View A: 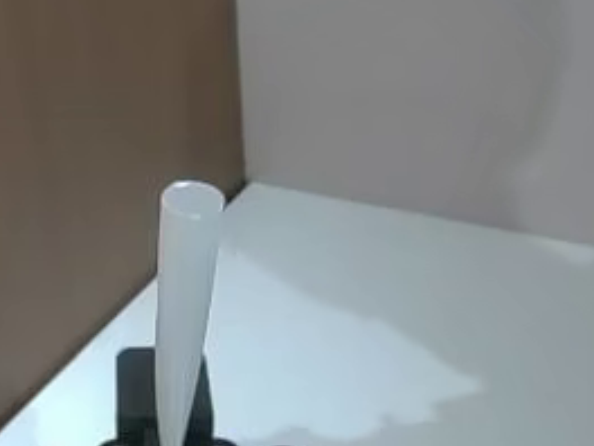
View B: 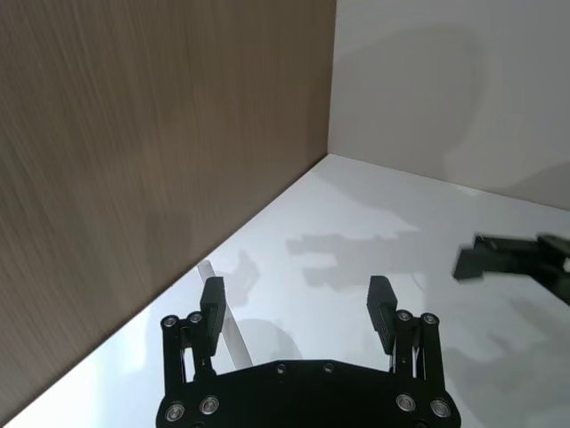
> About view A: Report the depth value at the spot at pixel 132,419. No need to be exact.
The spot at pixel 132,419 lies at roughly 164 millimeters from the camera.
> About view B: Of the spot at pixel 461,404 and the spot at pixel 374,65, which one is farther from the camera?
Between the spot at pixel 374,65 and the spot at pixel 461,404, the more distant from the lens is the spot at pixel 374,65.
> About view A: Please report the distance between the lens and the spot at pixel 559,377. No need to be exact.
The depth of the spot at pixel 559,377 is 638 millimeters.
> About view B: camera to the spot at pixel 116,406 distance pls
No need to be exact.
The depth of the spot at pixel 116,406 is 327 millimeters.
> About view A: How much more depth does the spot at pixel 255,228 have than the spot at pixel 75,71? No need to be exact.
Behind the spot at pixel 75,71, at a greater camera distance, sits the spot at pixel 255,228, by 221 millimeters.
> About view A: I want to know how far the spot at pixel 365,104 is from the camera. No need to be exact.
The spot at pixel 365,104 appears at a camera distance of 786 millimeters.
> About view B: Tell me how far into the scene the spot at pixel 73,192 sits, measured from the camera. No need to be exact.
Seen from the camera, the spot at pixel 73,192 lies at a depth of 303 millimeters.
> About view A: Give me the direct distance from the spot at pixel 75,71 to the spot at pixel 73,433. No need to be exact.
Between the spot at pixel 75,71 and the spot at pixel 73,433, the distance is 245 millimeters.
